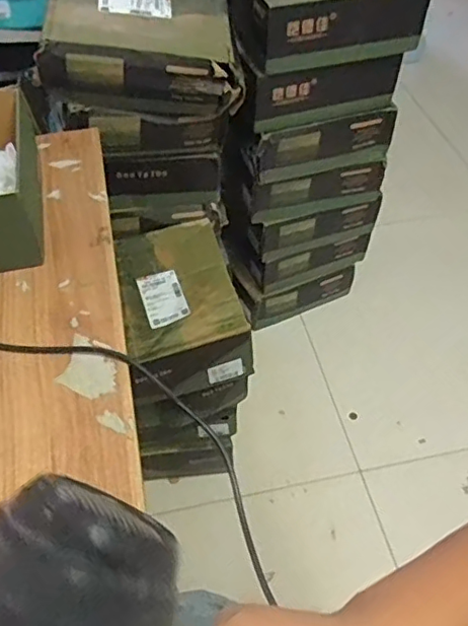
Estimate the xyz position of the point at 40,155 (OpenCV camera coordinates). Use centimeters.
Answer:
(-32.2, -26.1, 94.6)

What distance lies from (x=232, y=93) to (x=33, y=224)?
0.463m

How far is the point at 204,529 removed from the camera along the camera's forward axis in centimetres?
133.5

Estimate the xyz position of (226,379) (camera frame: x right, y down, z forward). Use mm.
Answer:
(-14, 124, 1074)

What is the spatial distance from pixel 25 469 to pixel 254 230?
909mm

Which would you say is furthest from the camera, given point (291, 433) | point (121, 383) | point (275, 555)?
point (291, 433)

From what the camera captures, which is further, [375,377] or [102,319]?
[375,377]

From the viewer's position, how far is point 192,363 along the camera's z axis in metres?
1.022

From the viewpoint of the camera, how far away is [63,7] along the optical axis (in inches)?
38.58

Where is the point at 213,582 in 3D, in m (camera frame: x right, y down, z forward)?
(-0.047, 0.605, 1.303)

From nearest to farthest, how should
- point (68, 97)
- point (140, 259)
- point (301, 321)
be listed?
point (68, 97), point (140, 259), point (301, 321)

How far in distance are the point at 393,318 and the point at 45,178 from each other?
1.101 metres

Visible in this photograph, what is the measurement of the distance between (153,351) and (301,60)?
60.2cm

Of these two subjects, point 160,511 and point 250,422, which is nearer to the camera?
point 160,511

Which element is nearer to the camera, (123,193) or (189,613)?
(189,613)

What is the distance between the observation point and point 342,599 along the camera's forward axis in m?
1.233

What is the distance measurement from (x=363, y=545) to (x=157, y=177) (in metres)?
0.910

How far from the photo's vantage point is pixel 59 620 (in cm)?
14.5

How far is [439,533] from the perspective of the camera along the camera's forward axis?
4.239ft

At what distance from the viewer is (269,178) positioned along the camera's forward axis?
4.108 feet

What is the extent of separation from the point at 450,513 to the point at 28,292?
106.3 cm

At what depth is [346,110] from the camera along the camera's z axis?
46.78 inches

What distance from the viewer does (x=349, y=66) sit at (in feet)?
3.634
